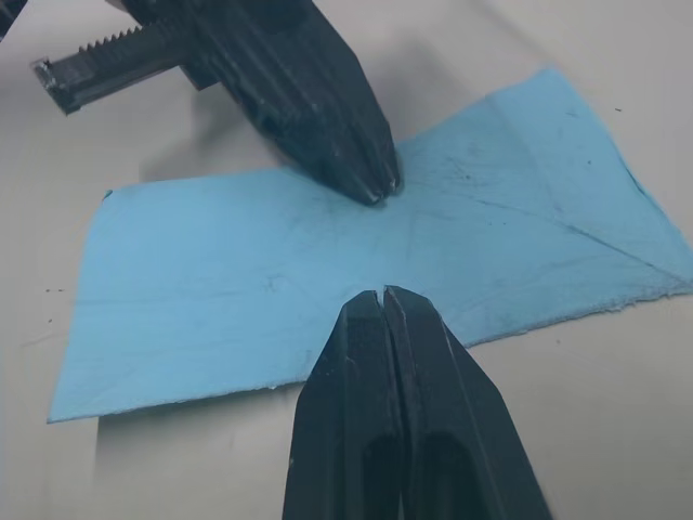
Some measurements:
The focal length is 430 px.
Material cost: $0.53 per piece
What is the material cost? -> $0.53 per piece
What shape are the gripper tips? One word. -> Pointed
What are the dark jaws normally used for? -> They are used to grasp and hold objects.
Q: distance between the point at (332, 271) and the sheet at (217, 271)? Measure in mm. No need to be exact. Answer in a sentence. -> The estimated distance from the sheet at (217, 271) to the point at (332, 271) is 31 millimetres.
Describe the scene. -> A flat light blue piece, with creases and a rough lower edge, lies on a pale surface. One dark gripper reaches in from the top and touches or hovers over it, while another dark gripper with closed fingers points in from the bottom.
